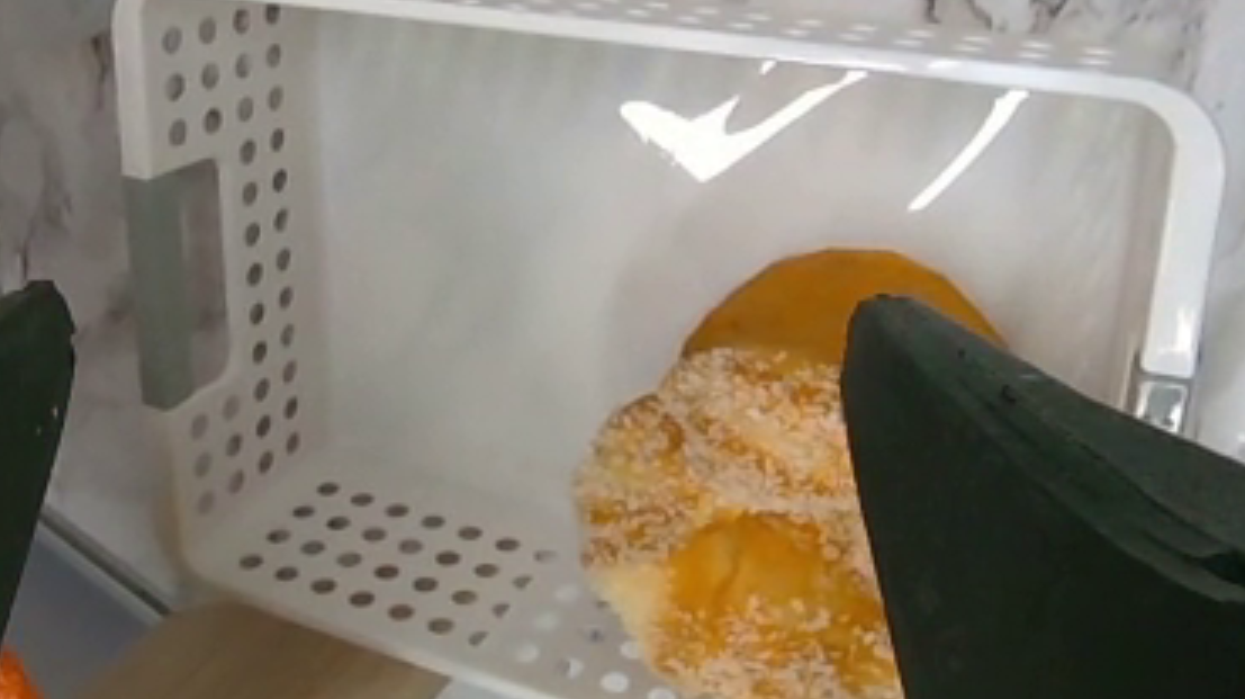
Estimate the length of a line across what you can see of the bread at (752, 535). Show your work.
Real size ≈ 12.7 cm
Endpoints: (714, 696), (820, 256)
Apparent size = √((820 − 714)² + (696 − 256)²) = 453 px
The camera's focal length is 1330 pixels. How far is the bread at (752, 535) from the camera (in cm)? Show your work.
Depth = focal length × real size / apparent size = 1330 × 12.7 / 453 = 37.3 cm
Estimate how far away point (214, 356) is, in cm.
44.4
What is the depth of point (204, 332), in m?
0.438
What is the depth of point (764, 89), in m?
0.394
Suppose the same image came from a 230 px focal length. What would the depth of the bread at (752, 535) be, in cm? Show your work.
Depth = focal length × real size / apparent size = 230 × 12.7 / 453 = 6.4 cm
